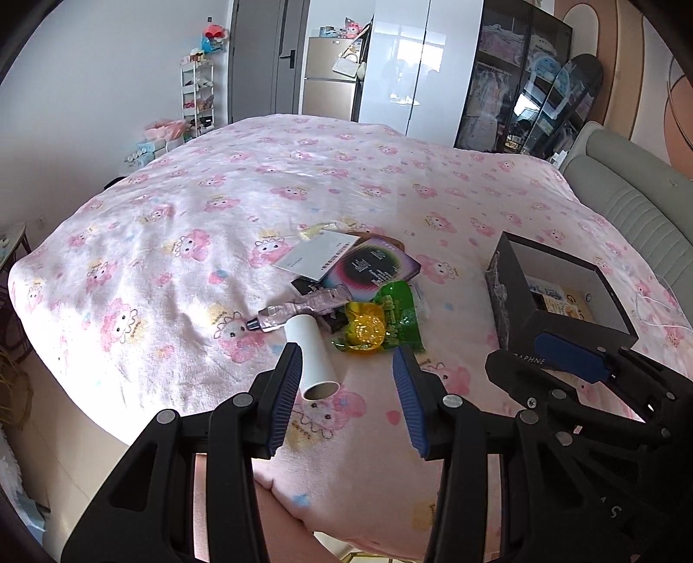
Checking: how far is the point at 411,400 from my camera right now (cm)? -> Roughly 8.4 cm
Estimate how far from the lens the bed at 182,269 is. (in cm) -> Roughly 38.0 cm
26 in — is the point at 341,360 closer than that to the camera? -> Yes
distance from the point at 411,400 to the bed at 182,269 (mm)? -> Roughly 420 mm
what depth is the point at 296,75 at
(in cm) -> Roughly 204.9 cm
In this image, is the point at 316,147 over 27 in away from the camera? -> Yes
